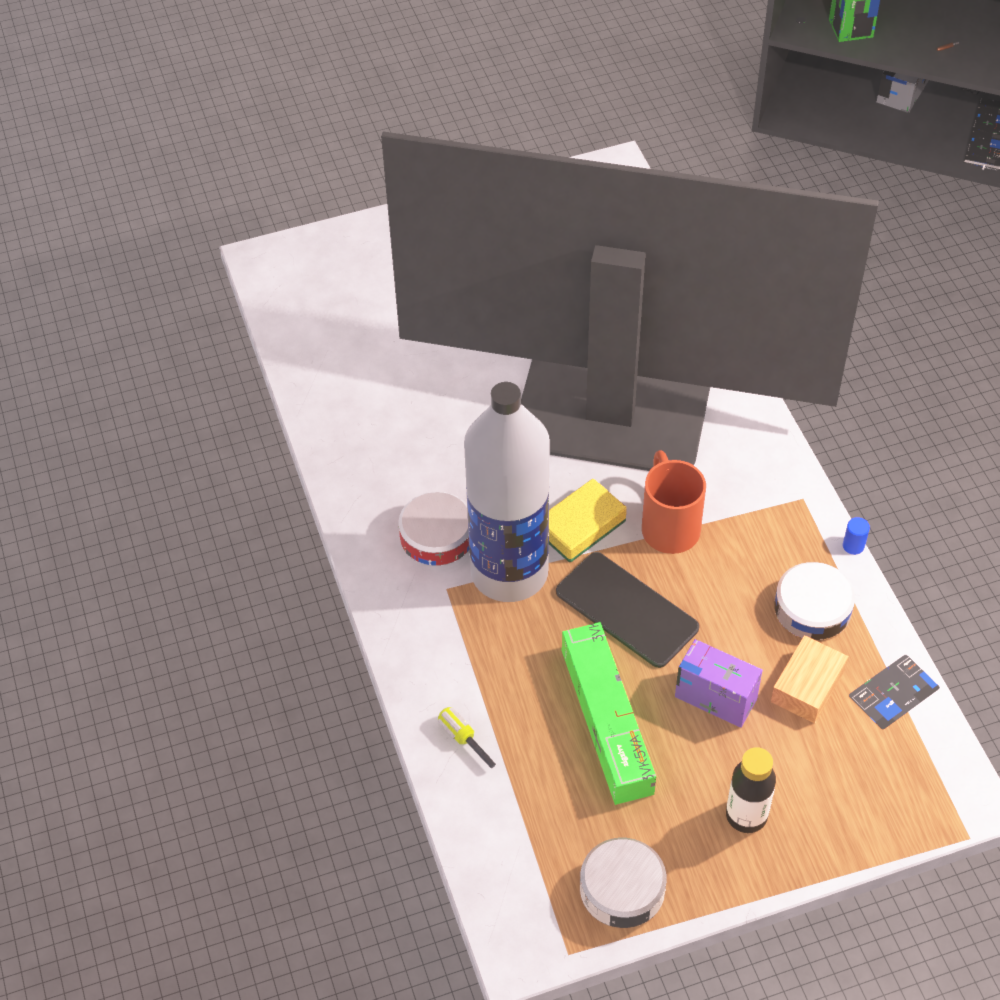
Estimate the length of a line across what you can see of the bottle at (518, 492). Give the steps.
True size ≈ 8.6 cm
Opposite edges: (466, 492), (548, 492)
Size in pixels = 548 - 466 = 82 px
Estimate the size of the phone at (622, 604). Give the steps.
True size ≈ 15.3 cm
Opposite edges: (574, 570), (682, 648)
Size in pixels = √((682 - 574)² + (648 - 570)²) = 133 px
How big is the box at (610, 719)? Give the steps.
True size ≈ 19.9 cm
Opposite edges: (579, 627), (638, 798)
Size in pixels = √((638 - 579)² + (798 - 627)²) = 181 px
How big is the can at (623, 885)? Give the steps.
True size ≈ 8.8 cm
Opposite edges: (623, 838), (623, 927)
Size in pixels = 927 - 838 = 89 px
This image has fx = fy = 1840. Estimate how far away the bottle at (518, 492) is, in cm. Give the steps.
Depth = focal length × true size / size in pixels = 1840 × 8.6 / 82 = 193.0 cm
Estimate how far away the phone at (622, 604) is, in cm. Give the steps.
Depth = focal length × true size / size in pixels = 1840 × 15.3 / 133 = 211.7 cm
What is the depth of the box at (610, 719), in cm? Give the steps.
Depth = focal length × true size / size in pixels = 1840 × 19.9 / 181 = 202.3 cm
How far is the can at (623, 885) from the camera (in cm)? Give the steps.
Depth = focal length × true size / size in pixels = 1840 × 8.8 / 89 = 181.9 cm
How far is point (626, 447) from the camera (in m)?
2.16
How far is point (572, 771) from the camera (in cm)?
192.0
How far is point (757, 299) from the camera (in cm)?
200.0
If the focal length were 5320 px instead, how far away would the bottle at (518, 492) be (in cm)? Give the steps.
Depth = focal length × true size / size in pixels = 5320 × 8.6 / 82 = 558.0 cm
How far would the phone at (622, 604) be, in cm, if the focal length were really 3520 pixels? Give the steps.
Depth = focal length × true size / size in pixels = 3520 × 15.3 / 133 = 404.9 cm
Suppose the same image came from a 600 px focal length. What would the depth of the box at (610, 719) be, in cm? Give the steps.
Depth = focal length × true size / size in pixels = 600 × 19.9 / 181 = 66.0 cm
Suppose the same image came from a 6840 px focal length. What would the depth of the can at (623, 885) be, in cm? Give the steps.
Depth = focal length × true size / size in pixels = 6840 × 8.8 / 89 = 676.3 cm
